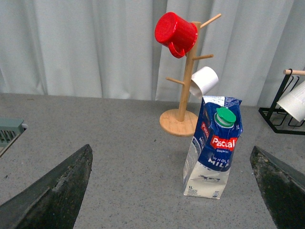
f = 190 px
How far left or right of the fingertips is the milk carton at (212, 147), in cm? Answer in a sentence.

My estimate is 8.3 centimeters right.

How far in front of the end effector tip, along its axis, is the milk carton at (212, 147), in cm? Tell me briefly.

Approx. 15.1 centimeters.

